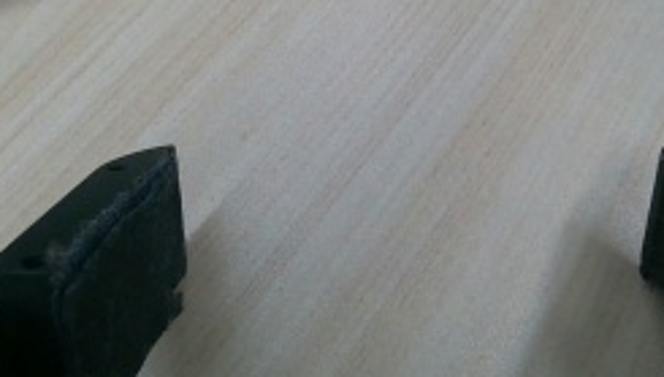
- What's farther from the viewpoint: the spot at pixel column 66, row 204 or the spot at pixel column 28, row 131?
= spot at pixel column 28, row 131
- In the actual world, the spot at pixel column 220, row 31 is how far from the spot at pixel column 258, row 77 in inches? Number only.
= 0.6
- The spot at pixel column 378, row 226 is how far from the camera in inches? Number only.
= 4.3
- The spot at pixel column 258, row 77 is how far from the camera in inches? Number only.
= 4.8
